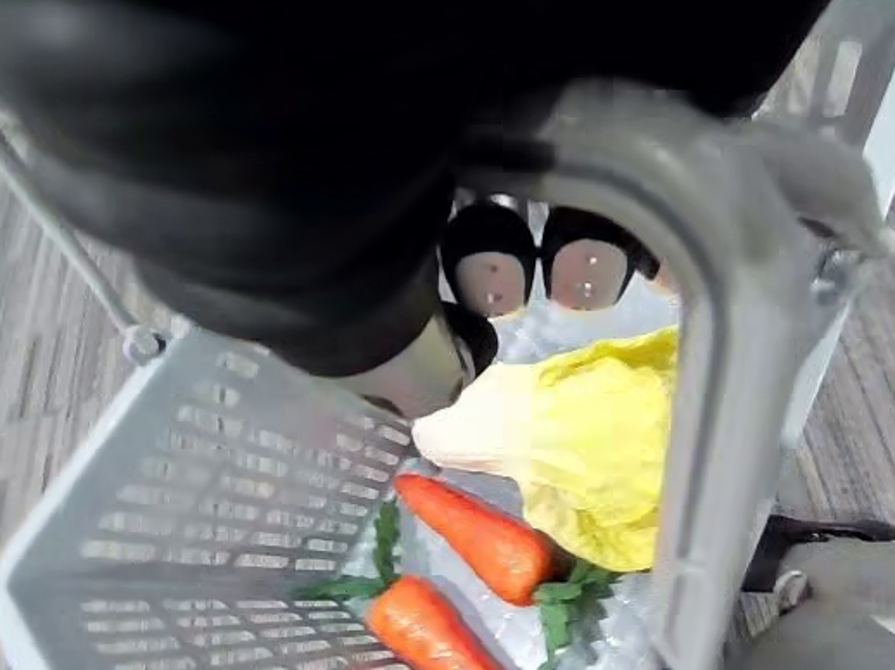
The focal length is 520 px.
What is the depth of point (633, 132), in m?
0.06
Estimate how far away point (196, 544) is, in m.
0.29
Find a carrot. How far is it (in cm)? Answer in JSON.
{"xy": [508, 553], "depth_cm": 35.1}
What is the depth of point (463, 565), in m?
0.40
